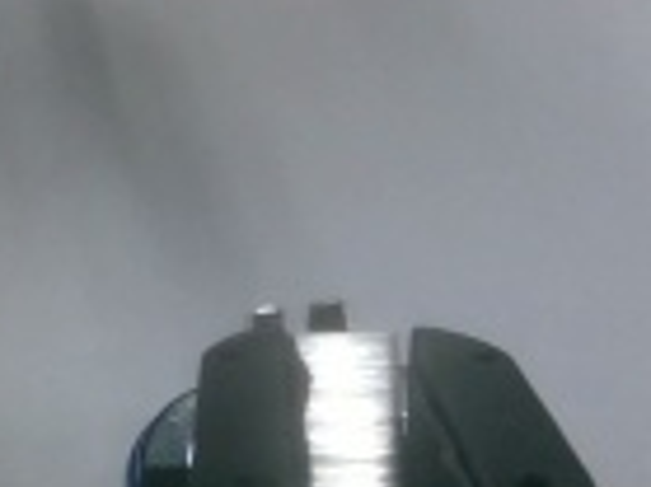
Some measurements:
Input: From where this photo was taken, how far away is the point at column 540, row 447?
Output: 78 mm
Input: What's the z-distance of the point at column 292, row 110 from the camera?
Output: 234 mm
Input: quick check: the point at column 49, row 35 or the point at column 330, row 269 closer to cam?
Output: The point at column 330, row 269
